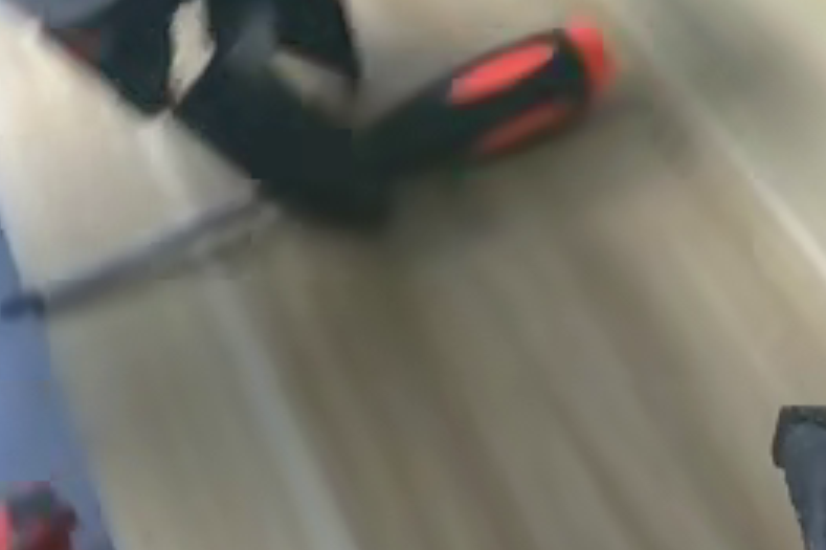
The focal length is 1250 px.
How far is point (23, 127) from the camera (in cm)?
36.8
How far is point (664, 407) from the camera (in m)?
0.300
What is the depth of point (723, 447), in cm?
29.3
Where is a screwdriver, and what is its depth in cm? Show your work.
Pixel: (526, 92)
Opposite edges: (371, 153), (610, 58)
Size in the image = sqrt((610 - 371)^2 + (153 - 58)^2) = 257 px
Physical size ≈ 7.1 cm
Distance = focal length * physical size / size in the image = 1250 * 7.1 / 257 = 34.5 cm
